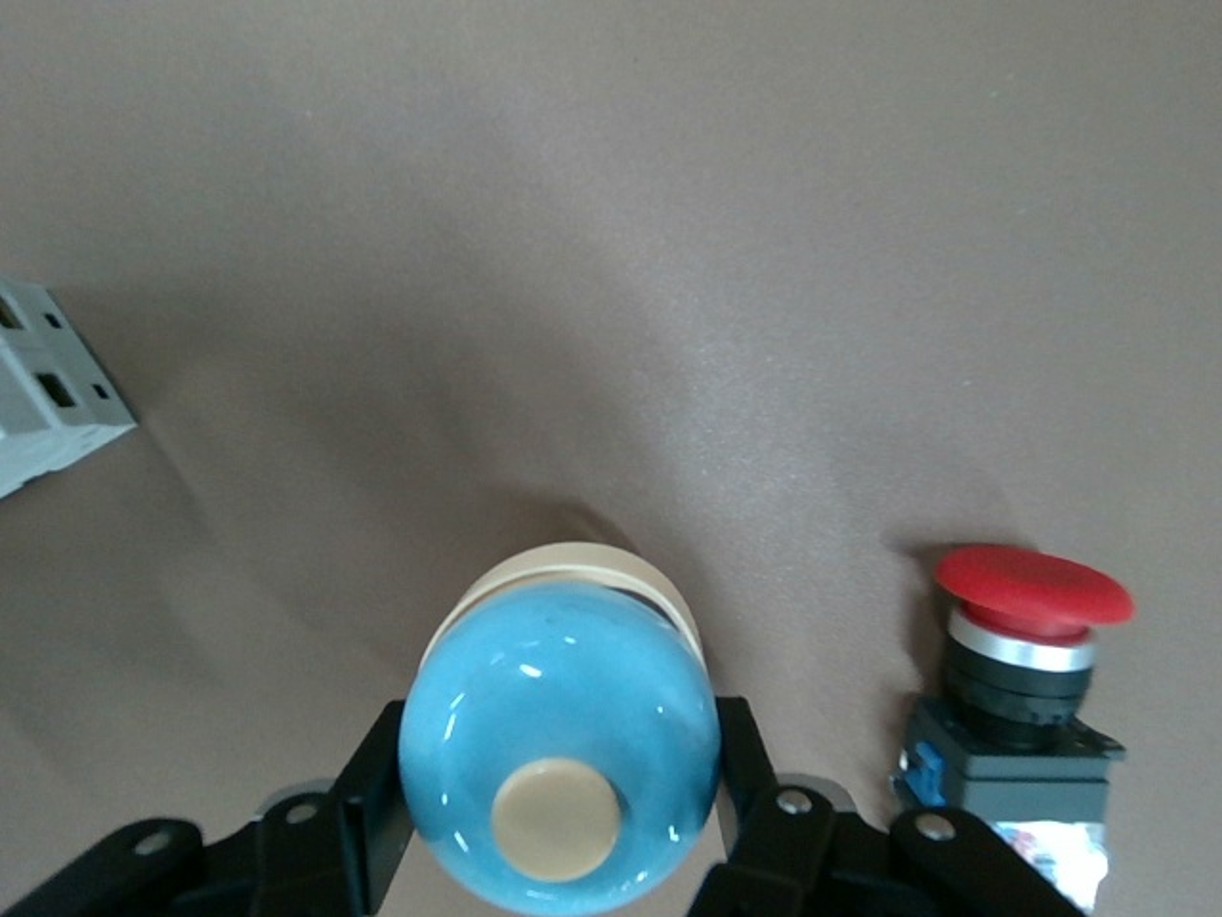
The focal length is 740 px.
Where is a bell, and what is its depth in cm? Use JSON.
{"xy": [562, 765], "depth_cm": 11.4}
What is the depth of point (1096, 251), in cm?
17.2
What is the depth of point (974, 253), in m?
0.17
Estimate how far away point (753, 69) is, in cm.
16.3
